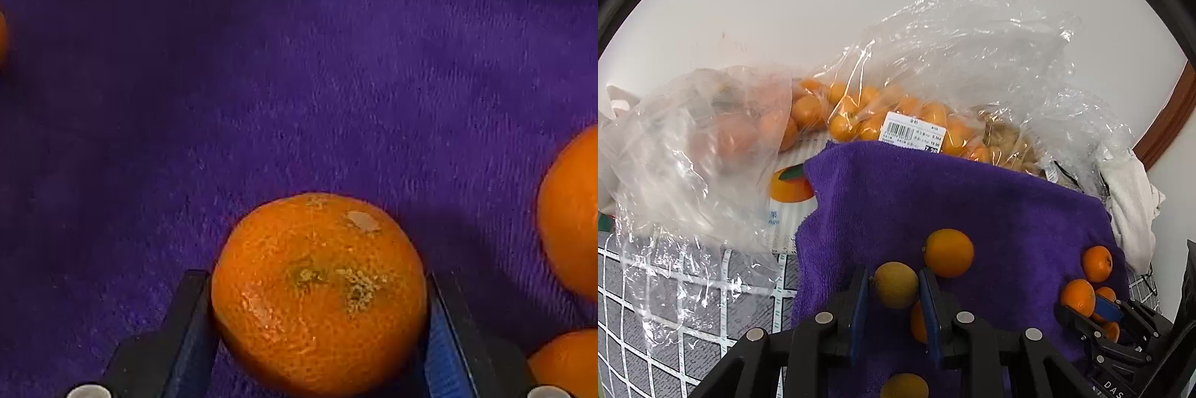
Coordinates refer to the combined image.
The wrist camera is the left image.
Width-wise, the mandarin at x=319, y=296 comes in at 4 cm.
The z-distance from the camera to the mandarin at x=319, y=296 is 10 cm.
